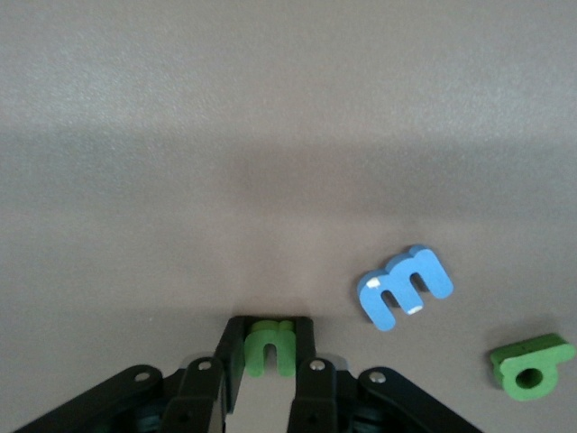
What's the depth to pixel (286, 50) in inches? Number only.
5
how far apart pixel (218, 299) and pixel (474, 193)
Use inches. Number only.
5
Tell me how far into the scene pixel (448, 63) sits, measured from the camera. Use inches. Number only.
5
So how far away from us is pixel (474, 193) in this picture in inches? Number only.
6
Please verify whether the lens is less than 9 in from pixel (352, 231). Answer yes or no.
yes
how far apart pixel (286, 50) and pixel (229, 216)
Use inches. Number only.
3
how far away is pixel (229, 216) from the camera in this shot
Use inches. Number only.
6
